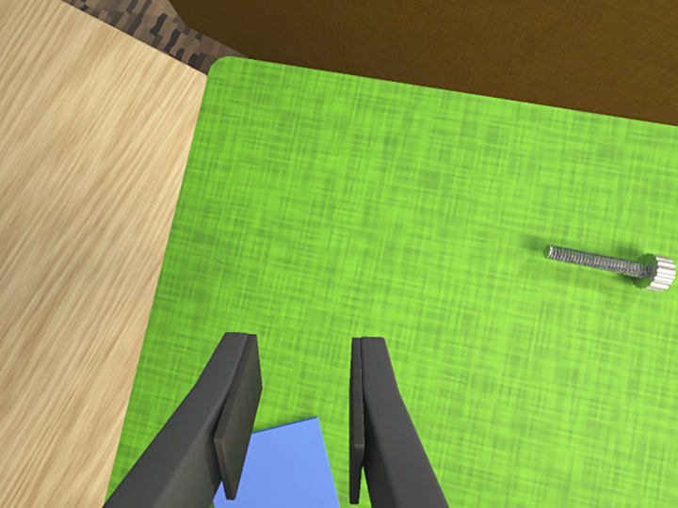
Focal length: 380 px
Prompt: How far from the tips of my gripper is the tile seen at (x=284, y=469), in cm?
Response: 12.4 cm

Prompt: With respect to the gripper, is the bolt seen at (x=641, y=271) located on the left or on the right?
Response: right

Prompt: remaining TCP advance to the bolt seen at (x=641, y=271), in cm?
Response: 8.2 cm

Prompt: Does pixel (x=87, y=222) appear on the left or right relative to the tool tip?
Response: left

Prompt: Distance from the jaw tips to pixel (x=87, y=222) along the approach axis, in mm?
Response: 123 mm

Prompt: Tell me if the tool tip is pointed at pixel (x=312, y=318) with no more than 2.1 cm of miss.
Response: no

